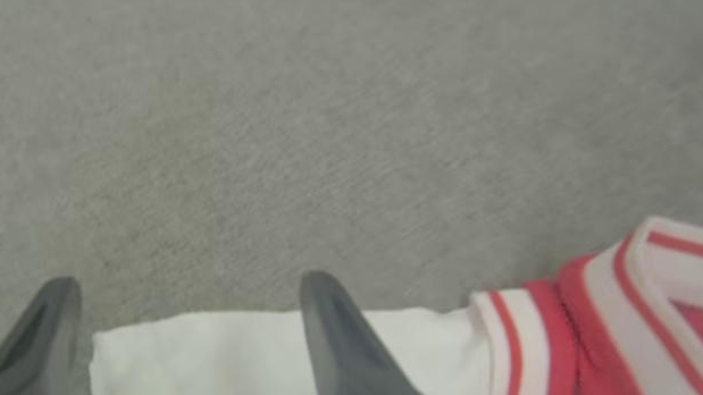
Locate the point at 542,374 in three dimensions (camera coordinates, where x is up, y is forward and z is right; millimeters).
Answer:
(-52, 174, 55)

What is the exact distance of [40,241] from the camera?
0.521ft

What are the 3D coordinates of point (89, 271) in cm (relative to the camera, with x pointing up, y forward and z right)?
(-2.2, 15.8, -8.0)

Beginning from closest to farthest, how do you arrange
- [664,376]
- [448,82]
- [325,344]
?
[325,344], [664,376], [448,82]

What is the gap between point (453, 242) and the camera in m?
0.206

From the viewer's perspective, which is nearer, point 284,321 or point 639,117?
point 284,321

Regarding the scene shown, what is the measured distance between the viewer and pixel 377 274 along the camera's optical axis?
0.622 ft

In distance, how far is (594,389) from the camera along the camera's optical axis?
0.167 metres

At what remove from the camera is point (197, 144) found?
0.198 m

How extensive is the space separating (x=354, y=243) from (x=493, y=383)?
0.198 ft

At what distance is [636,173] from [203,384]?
19.6 centimetres

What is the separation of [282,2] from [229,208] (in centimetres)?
11.8

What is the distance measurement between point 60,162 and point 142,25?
8.1cm

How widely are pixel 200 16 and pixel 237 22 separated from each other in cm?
1.7

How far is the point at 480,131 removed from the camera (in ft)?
0.793

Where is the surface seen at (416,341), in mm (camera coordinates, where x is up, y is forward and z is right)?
(-45, 177, 20)

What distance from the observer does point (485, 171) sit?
0.752 feet

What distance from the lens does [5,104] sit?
0.611 feet

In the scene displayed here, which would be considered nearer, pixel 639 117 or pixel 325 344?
pixel 325 344

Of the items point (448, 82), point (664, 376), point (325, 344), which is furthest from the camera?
point (448, 82)

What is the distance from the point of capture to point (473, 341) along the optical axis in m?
0.184

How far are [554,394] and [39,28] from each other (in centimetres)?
23.1

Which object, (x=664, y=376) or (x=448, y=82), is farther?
(x=448, y=82)
